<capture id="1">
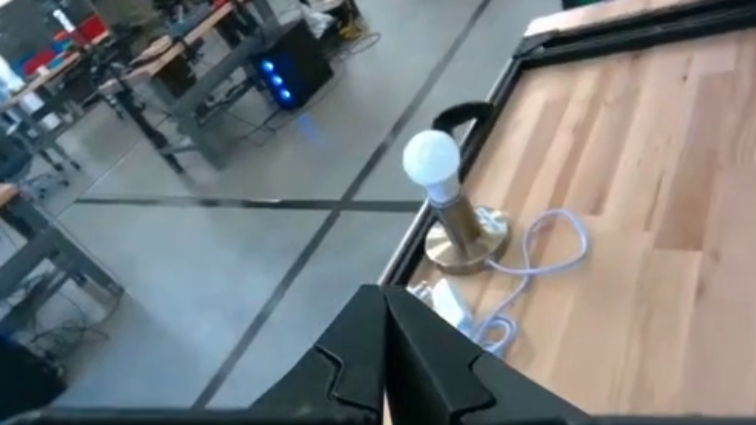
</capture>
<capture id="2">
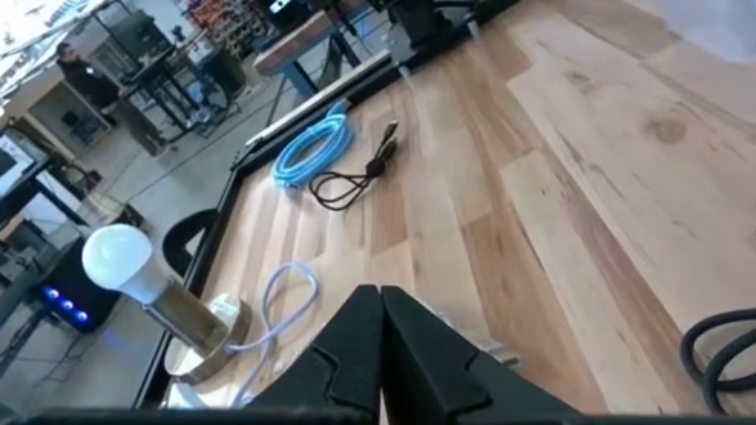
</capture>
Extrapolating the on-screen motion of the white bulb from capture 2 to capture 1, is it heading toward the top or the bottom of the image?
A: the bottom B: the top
B
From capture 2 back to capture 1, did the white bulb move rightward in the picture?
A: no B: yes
B
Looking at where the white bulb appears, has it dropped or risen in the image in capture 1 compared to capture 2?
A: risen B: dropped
A
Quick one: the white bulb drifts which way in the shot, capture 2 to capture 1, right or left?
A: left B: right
B
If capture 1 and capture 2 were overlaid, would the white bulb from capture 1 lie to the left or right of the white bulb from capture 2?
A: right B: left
A
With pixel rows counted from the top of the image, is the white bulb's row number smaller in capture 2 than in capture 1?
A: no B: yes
A
